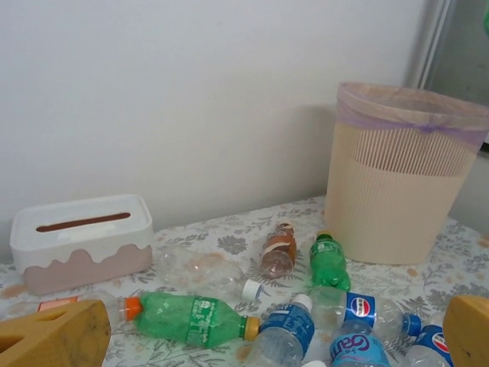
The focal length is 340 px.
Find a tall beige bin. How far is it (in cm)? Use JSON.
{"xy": [407, 143], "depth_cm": 52.9}
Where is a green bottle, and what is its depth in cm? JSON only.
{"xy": [196, 321], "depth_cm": 41.9}
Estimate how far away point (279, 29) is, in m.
0.68
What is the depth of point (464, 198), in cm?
95.6
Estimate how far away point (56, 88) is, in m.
0.53
